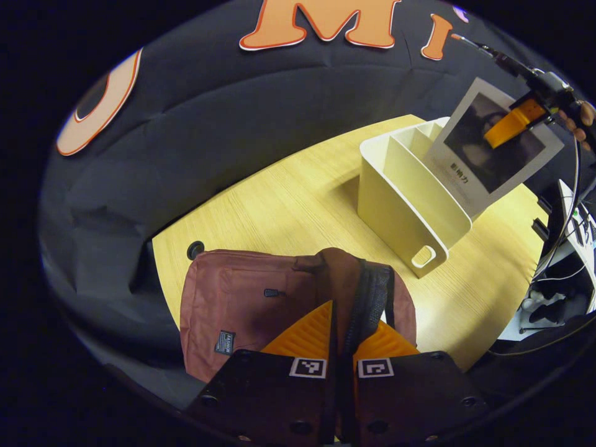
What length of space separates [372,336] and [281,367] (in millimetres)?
55

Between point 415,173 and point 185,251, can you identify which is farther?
point 185,251

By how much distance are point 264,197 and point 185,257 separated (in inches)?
10.44

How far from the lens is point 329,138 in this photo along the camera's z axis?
22.31 inches

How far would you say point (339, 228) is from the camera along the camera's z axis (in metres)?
0.415

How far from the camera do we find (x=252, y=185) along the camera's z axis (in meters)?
0.517

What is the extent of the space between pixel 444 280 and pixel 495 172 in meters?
0.265

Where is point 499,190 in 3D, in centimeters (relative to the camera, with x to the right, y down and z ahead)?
(30.4, -6.1, 18.2)

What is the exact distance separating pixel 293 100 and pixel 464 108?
324mm

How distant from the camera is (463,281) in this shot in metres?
0.297

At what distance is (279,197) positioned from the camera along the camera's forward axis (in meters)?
0.483

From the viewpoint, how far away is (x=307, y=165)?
529mm

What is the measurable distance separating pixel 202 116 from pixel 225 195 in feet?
0.888

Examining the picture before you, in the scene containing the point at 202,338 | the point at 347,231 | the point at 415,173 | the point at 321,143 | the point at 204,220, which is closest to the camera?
the point at 202,338

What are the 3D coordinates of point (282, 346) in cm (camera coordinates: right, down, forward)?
(-1.1, 6.9, 8.1)

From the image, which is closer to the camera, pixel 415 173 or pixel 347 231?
pixel 415 173

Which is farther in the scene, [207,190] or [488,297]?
[207,190]

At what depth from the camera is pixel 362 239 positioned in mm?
392

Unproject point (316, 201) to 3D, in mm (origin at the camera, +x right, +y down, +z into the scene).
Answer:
(42, -59, 460)

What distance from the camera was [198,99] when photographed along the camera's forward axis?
24.3 centimetres

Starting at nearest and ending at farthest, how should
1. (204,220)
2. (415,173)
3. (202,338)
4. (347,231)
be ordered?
(202,338), (415,173), (347,231), (204,220)

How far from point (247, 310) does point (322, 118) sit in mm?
508

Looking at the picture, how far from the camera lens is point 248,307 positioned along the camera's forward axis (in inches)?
10.93
